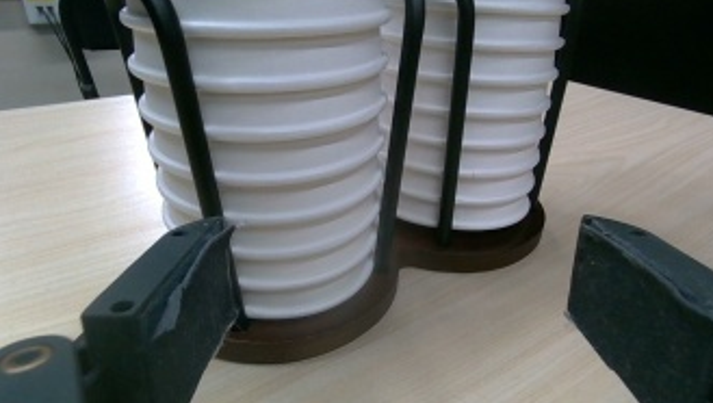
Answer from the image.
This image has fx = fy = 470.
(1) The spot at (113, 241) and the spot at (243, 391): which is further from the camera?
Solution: My answer is the spot at (113, 241).
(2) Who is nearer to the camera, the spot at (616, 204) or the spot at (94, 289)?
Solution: It's the spot at (94, 289).
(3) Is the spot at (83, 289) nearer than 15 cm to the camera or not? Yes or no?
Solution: no
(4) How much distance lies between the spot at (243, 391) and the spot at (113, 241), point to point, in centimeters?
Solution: I'd say 12.4 cm.
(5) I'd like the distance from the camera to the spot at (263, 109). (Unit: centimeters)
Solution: Roughly 13.7 cm.
